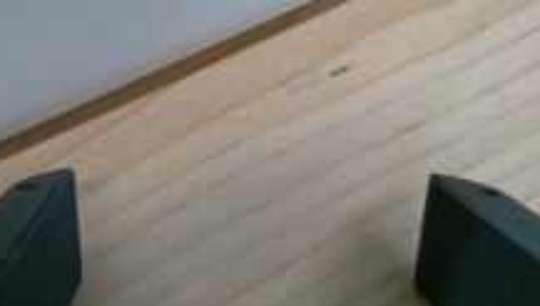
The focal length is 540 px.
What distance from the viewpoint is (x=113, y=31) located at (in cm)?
10.1

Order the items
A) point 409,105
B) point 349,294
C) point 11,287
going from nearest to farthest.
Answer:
point 11,287 → point 349,294 → point 409,105

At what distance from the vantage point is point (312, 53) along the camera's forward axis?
0.138 m

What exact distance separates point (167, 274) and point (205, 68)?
0.053m

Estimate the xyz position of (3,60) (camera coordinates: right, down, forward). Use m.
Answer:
(-0.047, -0.016, 0.091)

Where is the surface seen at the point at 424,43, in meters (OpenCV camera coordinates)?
(0.038, -0.027, 0.144)

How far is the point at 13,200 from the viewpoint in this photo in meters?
0.076

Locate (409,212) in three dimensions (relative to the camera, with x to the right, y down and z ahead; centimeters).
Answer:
(2.9, 1.3, 11.8)

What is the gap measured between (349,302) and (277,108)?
0.047 m

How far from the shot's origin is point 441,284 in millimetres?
89

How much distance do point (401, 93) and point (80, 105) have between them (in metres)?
0.076

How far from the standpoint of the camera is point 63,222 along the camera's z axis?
81 millimetres

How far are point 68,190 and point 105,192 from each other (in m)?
0.027

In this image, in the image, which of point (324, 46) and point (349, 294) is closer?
point (349, 294)

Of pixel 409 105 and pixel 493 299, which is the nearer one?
pixel 493 299

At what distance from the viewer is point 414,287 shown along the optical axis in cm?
10.9

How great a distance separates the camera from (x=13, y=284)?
6.2cm

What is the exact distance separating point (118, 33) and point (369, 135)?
60 mm

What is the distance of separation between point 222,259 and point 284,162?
27mm

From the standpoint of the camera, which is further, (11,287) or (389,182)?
(389,182)

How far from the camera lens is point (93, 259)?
0.338 feet

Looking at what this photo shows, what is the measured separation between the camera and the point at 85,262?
0.103 m

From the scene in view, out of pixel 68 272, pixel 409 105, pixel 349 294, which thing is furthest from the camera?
pixel 409 105
